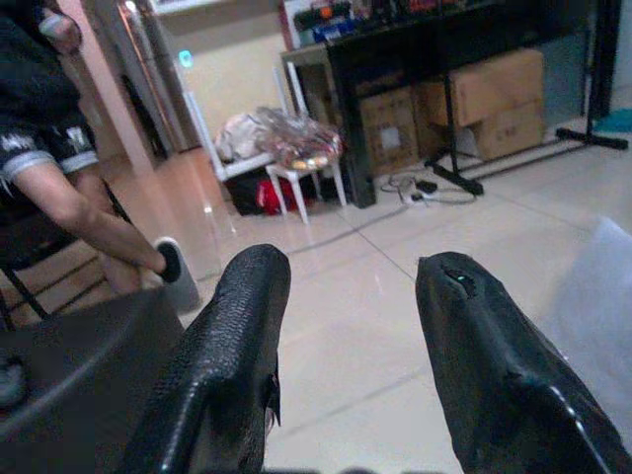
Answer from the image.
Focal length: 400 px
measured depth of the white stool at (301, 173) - 174cm
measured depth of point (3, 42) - 101cm
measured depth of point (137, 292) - 95cm
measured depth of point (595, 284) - 56cm
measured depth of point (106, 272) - 121cm
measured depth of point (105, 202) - 119cm
